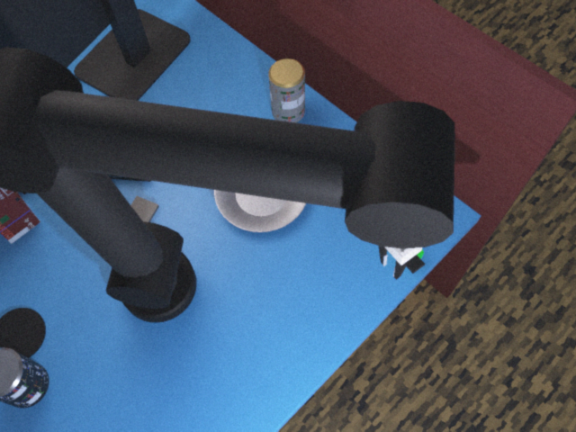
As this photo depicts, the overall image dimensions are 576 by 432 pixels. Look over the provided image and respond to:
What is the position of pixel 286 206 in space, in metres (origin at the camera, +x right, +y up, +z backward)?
(-0.003, 0.017, -1.083)

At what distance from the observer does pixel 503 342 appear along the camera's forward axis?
5.859 ft

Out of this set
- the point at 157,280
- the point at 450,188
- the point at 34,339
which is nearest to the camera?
the point at 450,188

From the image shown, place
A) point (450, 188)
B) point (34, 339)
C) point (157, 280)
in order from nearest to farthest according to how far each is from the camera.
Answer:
point (450, 188) < point (157, 280) < point (34, 339)

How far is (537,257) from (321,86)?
36.05 inches

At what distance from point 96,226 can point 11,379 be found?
0.310 meters

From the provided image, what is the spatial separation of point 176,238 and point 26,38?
0.425 m

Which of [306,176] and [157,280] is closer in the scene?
[306,176]

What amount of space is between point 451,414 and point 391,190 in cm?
136.0

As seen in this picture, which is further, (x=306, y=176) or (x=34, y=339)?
(x=34, y=339)

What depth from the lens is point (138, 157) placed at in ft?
1.832

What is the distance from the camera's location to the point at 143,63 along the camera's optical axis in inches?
48.69

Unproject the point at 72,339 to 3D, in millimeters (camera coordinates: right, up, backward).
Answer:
(-365, -210, -991)

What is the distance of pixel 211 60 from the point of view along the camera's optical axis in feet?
4.091

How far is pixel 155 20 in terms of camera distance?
4.228ft

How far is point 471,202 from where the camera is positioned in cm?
138.6

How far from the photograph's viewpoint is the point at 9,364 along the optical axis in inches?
34.03

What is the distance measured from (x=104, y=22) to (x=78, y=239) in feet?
1.373

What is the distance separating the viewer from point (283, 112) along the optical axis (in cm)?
113.0

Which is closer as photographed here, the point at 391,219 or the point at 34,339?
the point at 391,219

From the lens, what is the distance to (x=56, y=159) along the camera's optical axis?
572 millimetres

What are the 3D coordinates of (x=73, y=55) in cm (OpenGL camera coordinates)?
(-40.1, 30.0, -109.3)

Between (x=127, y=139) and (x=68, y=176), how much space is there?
0.407 ft
